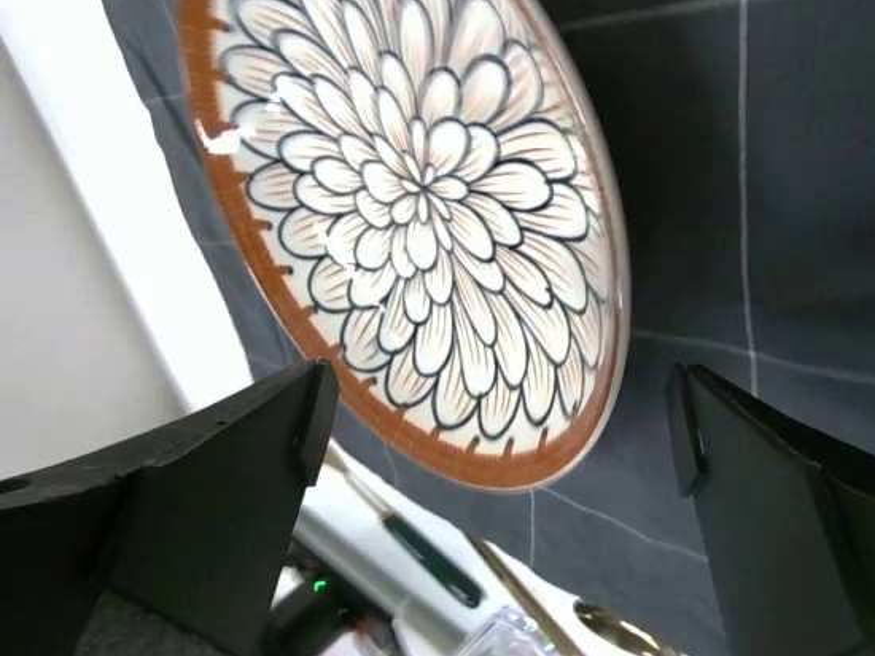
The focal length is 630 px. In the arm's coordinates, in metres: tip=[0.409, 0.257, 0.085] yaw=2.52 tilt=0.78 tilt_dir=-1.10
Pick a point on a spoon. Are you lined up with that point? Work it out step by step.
Spoon: at (598, 620)
Going straight down, the gripper lands at: (595, 311)
Offset right in the image ~ -0.001 m
Offset up in the image ~ -0.173 m
Image right, in the arm's axes = (cos(yaw), sin(yaw)) = (cos(2.52), sin(2.52)) = (-0.813, 0.582)
Image up, in the arm's axes = (-sin(yaw), cos(yaw)) = (-0.582, -0.813)
Move = offset right * image right + offset up * image up = -0.001 * (-0.813, 0.582) + (-0.173) * (-0.582, -0.813) = (0.101, 0.140) m
New position = tip + move = (0.409, 0.257) + (0.101, 0.140) = (0.510, 0.397) m
Length of the move = sqrt(0.101**2 + 0.140**2) = 0.173 m
Lined up (within 0.02 m)? 0.173 >= 0.02, so no
